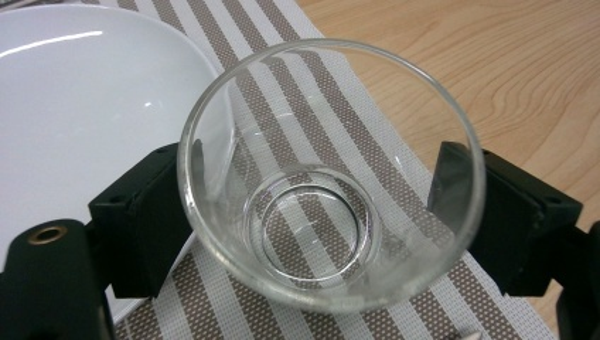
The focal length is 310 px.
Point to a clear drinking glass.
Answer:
[326, 176]

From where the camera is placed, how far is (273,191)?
15.2 cm

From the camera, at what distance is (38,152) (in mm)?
162

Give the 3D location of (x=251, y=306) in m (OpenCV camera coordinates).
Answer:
(-0.021, 0.060, 0.134)

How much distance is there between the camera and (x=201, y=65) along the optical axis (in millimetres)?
176

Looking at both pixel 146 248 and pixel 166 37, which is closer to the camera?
pixel 146 248

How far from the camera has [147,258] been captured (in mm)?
72

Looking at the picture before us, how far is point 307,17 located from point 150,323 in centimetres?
21.1

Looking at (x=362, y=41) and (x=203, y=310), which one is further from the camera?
(x=362, y=41)

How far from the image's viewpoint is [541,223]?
66mm

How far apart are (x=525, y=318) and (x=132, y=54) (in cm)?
25.5

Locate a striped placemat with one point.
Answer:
[333,106]

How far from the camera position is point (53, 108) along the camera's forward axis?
17.5 centimetres

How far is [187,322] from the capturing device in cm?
13.0

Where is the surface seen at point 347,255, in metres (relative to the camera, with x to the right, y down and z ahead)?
(0.022, 0.039, 0.137)

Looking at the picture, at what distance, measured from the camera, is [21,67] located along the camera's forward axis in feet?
0.609

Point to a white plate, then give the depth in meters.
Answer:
(85, 91), 0.181 meters

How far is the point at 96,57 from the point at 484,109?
24.5cm

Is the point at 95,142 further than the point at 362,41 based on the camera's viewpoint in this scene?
No

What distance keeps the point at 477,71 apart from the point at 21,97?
28.4 centimetres
